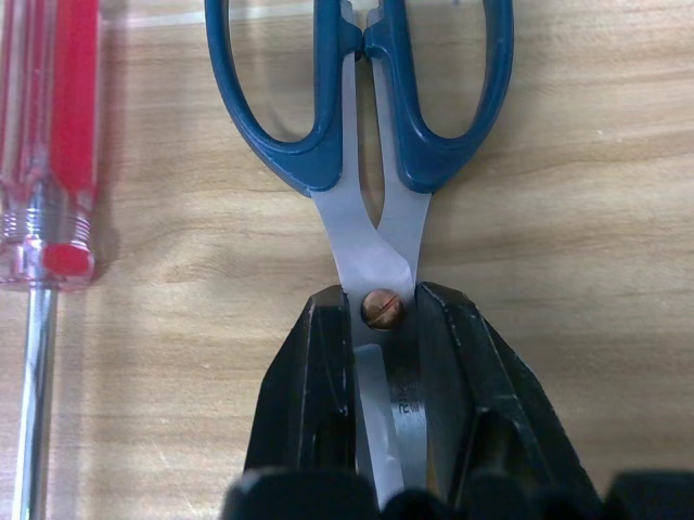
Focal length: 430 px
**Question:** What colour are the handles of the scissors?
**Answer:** Dark blue

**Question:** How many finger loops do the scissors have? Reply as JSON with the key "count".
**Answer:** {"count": 2}

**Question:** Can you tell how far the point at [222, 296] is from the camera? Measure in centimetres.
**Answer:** 11.5

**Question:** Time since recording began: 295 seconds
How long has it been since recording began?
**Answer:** It has been 295 seconds since recording began.

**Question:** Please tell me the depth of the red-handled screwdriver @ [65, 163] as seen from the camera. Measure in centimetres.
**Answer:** 11.5

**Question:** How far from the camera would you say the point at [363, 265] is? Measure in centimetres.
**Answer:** 10.1

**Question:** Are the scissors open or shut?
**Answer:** The scissors are shut.

